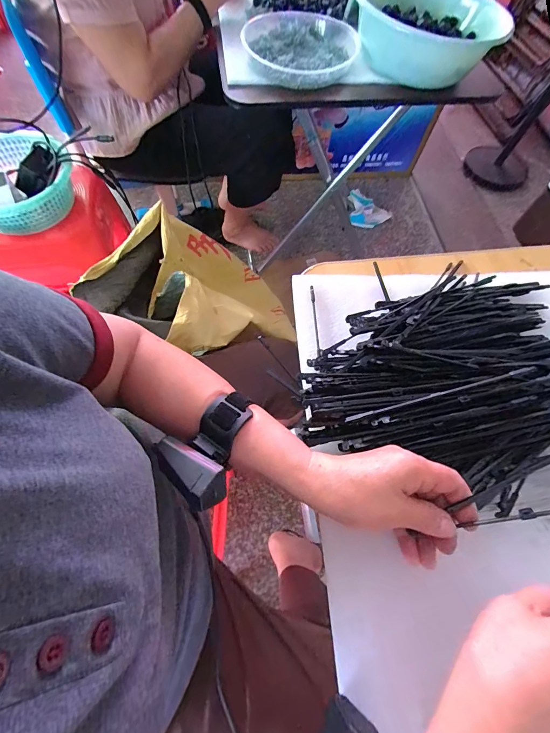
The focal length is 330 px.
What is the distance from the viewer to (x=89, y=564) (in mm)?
173

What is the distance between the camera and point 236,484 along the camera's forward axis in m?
0.952

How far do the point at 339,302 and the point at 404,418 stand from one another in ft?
0.520

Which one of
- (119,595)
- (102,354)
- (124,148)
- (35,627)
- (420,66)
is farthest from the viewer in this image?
(124,148)

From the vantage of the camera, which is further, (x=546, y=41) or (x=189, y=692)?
(x=546, y=41)

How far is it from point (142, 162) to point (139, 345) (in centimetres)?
75.2

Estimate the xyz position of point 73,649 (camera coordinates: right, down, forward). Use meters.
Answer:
(-0.095, 0.132, 0.158)

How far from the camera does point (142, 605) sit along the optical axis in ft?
0.645

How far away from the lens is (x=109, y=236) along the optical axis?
2.870 feet

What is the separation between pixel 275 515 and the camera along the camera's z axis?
947 millimetres

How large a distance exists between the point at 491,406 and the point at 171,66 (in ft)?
2.969

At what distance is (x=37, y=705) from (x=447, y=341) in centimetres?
37.4

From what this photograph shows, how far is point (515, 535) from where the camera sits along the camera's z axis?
1.019 feet

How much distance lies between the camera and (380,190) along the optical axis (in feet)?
4.873

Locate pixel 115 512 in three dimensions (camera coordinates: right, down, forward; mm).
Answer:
(-94, 85, 194)

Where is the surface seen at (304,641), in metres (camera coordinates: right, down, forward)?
(0.035, 0.340, 0.426)

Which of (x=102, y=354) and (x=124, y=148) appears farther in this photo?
(x=124, y=148)

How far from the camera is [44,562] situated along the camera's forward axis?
0.158 metres

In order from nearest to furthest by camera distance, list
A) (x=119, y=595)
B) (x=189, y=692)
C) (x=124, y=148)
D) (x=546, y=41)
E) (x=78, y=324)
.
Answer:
(x=119, y=595) < (x=78, y=324) < (x=189, y=692) < (x=124, y=148) < (x=546, y=41)

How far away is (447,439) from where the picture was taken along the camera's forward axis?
299mm

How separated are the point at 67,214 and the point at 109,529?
713mm

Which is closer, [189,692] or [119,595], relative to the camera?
[119,595]

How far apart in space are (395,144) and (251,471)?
1.649 meters
